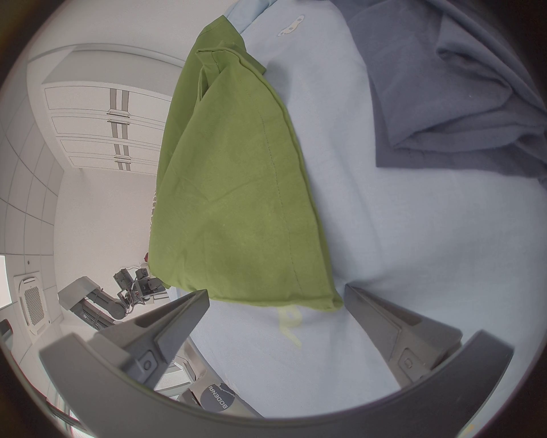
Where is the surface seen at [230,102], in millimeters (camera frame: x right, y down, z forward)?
(-42, -114, 118)

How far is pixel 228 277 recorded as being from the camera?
0.465 feet

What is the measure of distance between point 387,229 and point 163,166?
28.1 cm

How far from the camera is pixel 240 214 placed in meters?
0.129

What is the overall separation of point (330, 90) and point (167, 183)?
212 mm

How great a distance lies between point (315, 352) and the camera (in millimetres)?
82

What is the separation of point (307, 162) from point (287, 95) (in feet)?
0.254

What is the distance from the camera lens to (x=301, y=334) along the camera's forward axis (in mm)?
93

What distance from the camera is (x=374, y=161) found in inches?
2.56

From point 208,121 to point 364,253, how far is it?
179mm

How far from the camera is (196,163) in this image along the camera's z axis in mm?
154

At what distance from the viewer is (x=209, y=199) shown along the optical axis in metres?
0.156

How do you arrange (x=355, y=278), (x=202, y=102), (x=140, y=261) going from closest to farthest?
(x=355, y=278) < (x=202, y=102) < (x=140, y=261)

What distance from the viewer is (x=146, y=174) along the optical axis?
1.809 m

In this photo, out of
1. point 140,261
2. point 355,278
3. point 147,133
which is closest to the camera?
point 355,278

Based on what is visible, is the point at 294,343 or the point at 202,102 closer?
the point at 294,343

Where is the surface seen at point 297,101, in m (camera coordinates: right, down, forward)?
(0.020, -0.098, 0.102)

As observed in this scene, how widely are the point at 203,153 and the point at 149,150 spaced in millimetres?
1991

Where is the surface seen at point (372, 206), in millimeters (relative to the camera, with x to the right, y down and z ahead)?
(51, -7, 67)

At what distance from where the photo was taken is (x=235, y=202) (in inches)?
5.19

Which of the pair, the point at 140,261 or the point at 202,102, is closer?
the point at 202,102

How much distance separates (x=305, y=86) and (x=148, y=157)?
7.309ft

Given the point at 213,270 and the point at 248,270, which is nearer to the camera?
the point at 248,270
